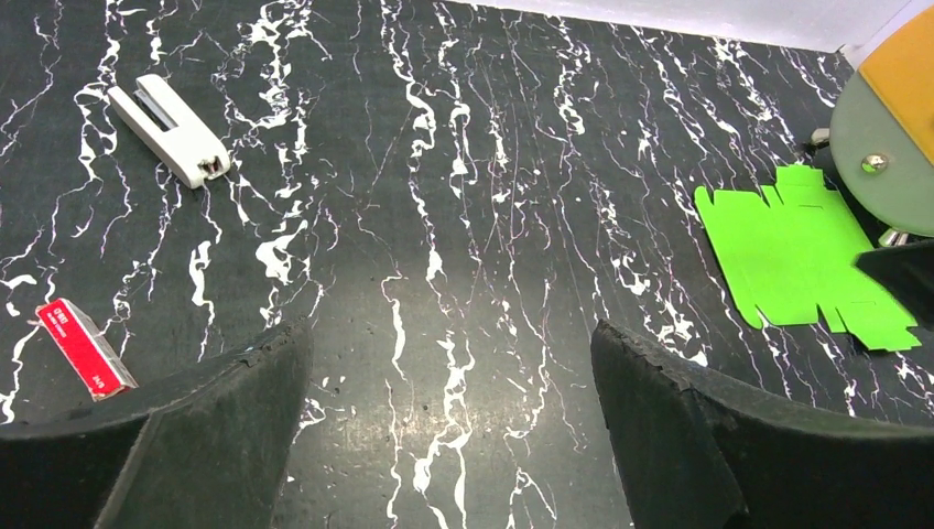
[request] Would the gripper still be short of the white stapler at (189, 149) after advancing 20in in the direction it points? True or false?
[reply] false
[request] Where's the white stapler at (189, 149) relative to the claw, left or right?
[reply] Left!
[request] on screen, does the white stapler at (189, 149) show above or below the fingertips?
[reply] Above
